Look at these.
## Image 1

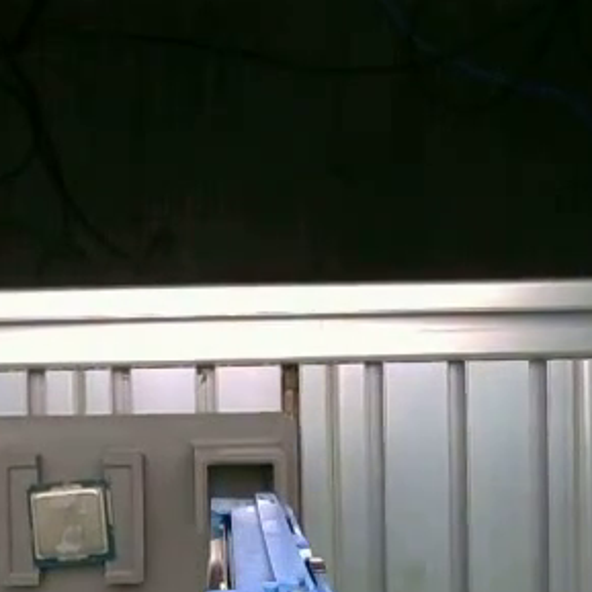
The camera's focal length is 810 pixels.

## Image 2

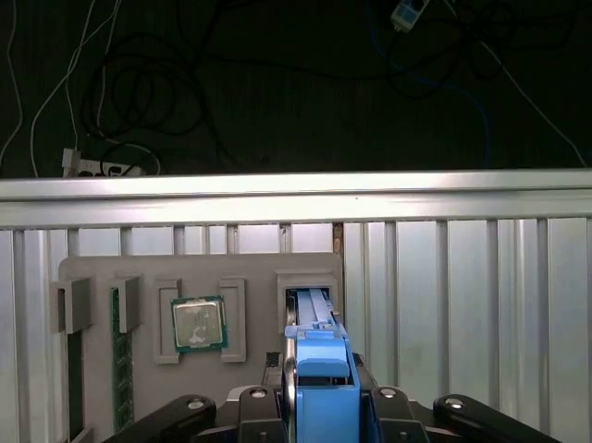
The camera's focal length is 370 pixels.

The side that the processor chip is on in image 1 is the left.
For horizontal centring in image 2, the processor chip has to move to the right.
